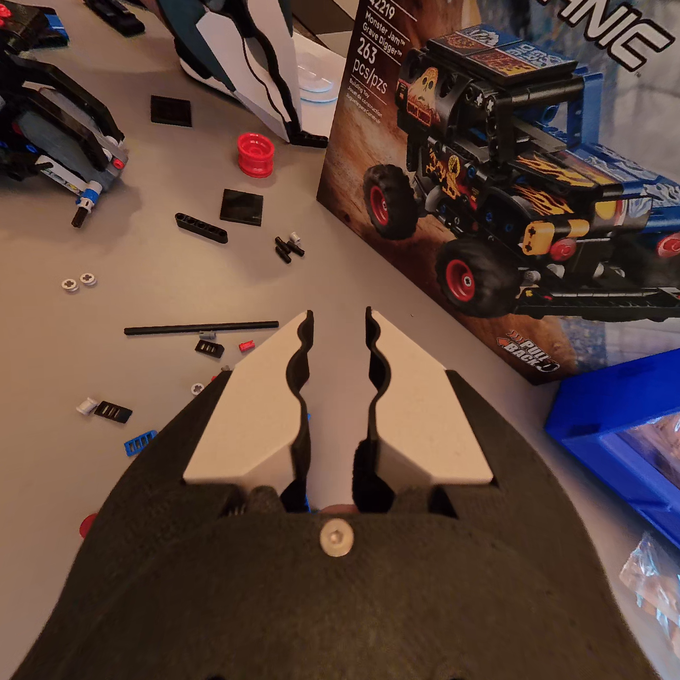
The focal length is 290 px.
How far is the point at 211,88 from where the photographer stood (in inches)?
11.33

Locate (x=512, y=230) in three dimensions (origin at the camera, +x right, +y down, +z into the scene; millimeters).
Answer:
(107, -69, 178)

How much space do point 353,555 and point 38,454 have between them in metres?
0.19

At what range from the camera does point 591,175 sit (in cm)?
13.9

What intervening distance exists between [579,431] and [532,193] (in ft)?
0.53

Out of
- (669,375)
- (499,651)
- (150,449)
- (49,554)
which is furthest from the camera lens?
(669,375)

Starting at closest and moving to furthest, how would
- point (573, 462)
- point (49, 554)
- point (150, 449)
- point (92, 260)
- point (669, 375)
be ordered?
1. point (150, 449)
2. point (49, 554)
3. point (669, 375)
4. point (92, 260)
5. point (573, 462)

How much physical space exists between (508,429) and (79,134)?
0.859ft

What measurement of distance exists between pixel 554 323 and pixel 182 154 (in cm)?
32.8

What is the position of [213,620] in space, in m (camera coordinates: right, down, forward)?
(-0.018, 0.040, 0.040)

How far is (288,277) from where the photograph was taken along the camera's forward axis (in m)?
0.23

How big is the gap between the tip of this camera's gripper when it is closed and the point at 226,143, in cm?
23.0

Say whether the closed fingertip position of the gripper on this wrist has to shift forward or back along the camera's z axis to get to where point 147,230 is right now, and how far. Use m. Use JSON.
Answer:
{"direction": "forward", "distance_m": 0.061}

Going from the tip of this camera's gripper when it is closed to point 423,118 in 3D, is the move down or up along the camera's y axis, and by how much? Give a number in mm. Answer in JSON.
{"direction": "up", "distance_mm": 116}

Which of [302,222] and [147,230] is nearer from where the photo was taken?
[147,230]

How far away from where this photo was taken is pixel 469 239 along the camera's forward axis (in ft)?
0.65

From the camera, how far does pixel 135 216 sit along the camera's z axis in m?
0.21

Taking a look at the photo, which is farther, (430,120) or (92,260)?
(92,260)

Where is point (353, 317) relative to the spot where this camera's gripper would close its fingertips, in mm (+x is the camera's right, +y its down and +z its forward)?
(11, -3, 79)

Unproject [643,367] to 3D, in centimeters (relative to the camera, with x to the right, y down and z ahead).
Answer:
(20.3, 1.8, 19.0)

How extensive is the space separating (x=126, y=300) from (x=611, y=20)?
276 millimetres

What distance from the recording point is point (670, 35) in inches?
4.05

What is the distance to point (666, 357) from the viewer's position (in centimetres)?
17.9

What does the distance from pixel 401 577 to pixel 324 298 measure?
7.89 inches

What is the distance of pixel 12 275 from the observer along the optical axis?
0.583 ft

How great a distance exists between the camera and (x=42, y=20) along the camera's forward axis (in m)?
0.15

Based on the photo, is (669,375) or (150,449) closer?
(150,449)
